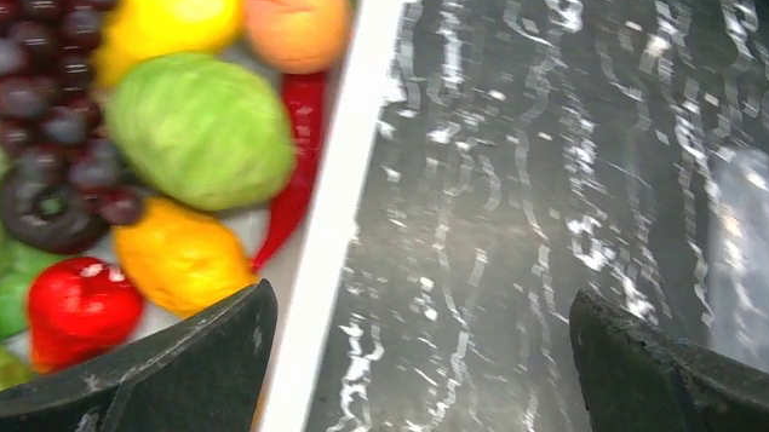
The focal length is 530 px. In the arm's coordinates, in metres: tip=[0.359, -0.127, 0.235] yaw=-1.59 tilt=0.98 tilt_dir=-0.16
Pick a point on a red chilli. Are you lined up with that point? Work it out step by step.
Red chilli: at (302, 88)
Going straight down, the gripper lands at: (361, 288)
Error right in the image ≈ -0.042 m
Error up in the image ≈ 0.129 m
Image right, in the arm's axes = (cos(yaw), sin(yaw)) = (cos(-1.59), sin(-1.59)) = (-0.019, -1.000)
Image up, in the arm's axes = (-sin(yaw), cos(yaw)) = (1.000, -0.019)
Move = error right · image right + error up · image up = -0.042 · (-0.019, -1.000) + 0.129 · (1.000, -0.019) = (0.130, 0.040) m
Goal = tip + move = (0.359, -0.127) + (0.130, 0.040) = (0.489, -0.087) m
Length of the move = √(0.130² + 0.040²) = 0.136 m
Lined up (within 0.02 m)? 0.136 ≥ 0.02, so no
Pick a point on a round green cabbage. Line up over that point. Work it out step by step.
Round green cabbage: at (199, 122)
Going straight down, the gripper lands at: (361, 288)
Error right in the image ≈ -0.090 m
Error up in the image ≈ 0.084 m
Image right, in the arm's axes = (cos(yaw), sin(yaw)) = (cos(-1.59), sin(-1.59)) = (-0.019, -1.000)
Image up, in the arm's axes = (-sin(yaw), cos(yaw)) = (1.000, -0.019)
Move = error right · image right + error up · image up = -0.090 · (-0.019, -1.000) + 0.084 · (1.000, -0.019) = (0.086, 0.088) m
Goal = tip + move = (0.359, -0.127) + (0.086, 0.088) = (0.445, -0.039) m
Length of the move = √(0.086² + 0.088²) = 0.123 m
Lined up already (within 0.02 m)? 0.123 ≥ 0.02, so no
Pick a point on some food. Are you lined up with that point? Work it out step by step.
Food: at (177, 249)
Going straight down, the gripper lands at: (361, 288)
Error right in the image ≈ -0.107 m
Error up in the image ≈ 0.022 m
Image right, in the arm's axes = (cos(yaw), sin(yaw)) = (cos(-1.59), sin(-1.59)) = (-0.019, -1.000)
Image up, in the arm's axes = (-sin(yaw), cos(yaw)) = (1.000, -0.019)
Move = error right · image right + error up · image up = -0.107 · (-0.019, -1.000) + 0.022 · (1.000, -0.019) = (0.024, 0.107) m
Goal = tip + move = (0.359, -0.127) + (0.024, 0.107) = (0.383, -0.020) m
Length of the move = √(0.024² + 0.107²) = 0.110 m
Lined up (within 0.02 m)? 0.110 ≥ 0.02, so no
